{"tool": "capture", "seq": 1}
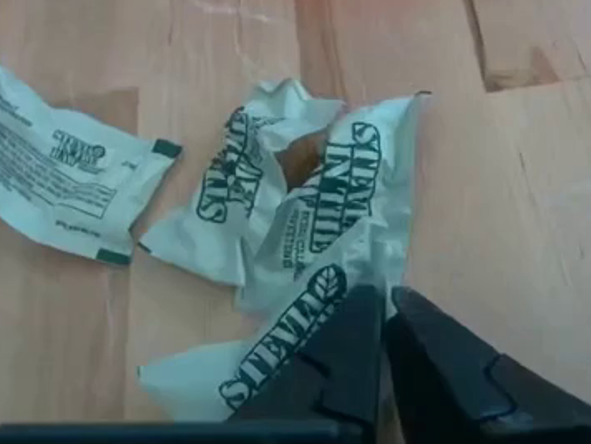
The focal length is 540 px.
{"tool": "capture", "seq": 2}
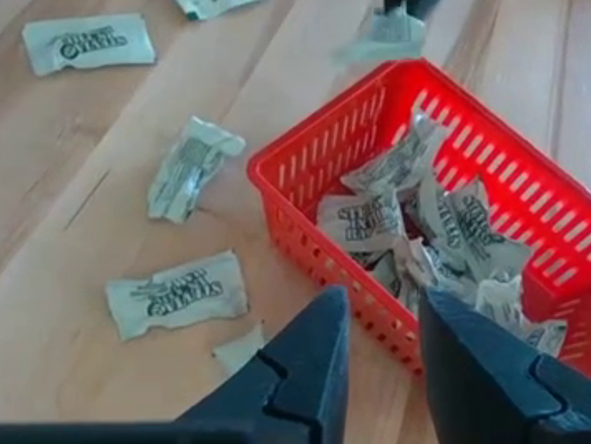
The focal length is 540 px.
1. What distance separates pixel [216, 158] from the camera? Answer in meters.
0.262 m
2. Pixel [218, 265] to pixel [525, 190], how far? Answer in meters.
0.145 m
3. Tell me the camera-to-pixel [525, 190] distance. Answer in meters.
0.246 m
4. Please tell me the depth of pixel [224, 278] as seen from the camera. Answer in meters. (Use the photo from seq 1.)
0.117 m
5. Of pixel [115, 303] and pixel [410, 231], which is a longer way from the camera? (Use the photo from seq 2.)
pixel [410, 231]
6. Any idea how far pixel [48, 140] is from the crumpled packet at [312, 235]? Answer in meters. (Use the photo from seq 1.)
0.070 m
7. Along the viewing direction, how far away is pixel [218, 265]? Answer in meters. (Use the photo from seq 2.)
0.239 m
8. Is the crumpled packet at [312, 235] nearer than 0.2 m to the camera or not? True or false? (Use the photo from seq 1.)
true
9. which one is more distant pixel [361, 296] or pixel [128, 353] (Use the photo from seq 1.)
pixel [128, 353]
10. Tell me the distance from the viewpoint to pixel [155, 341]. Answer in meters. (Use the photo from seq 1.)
0.119 m
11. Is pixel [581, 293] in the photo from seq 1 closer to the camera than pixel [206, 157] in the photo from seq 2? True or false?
true
